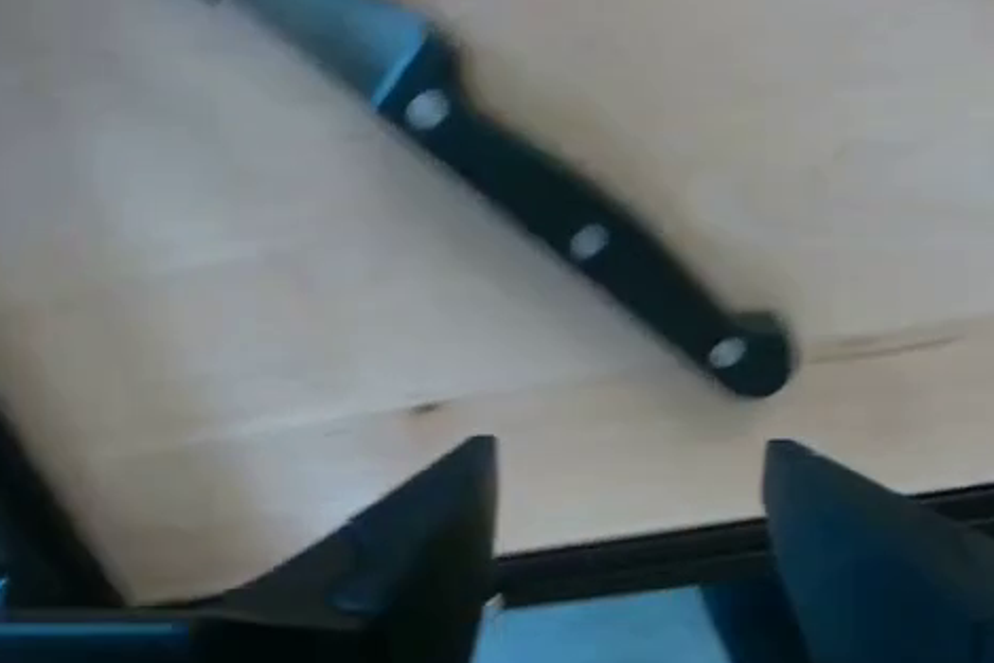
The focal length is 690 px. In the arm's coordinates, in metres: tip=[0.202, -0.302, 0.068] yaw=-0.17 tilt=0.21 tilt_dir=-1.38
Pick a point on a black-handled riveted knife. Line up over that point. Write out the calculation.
Black-handled riveted knife: pixel (357, 32)
Where the gripper would land: (590, 297)
Gap right in the picture ≈ -0.045 m
Gap up in the picture ≈ 0.058 m
Picture right, in the arm's axes = (cos(yaw), sin(yaw)) = (cos(-0.17), sin(-0.17)) = (0.986, -0.169)
Picture up, in the arm's axes = (-sin(yaw), cos(yaw)) = (0.169, 0.986)
Move = gap right × picture right + gap up × picture up = -0.045 × (0.986, -0.169) + 0.058 × (0.169, 0.986) = (-0.035, 0.065) m
New position = tip + move = (0.202, -0.302) + (-0.035, 0.065) = (0.167, -0.237) m
Distance to move = √((-0.035)² + 0.065²) = 0.074 m
Lined up before moving (within 0.02 m)? 0.074 ≥ 0.02, so no
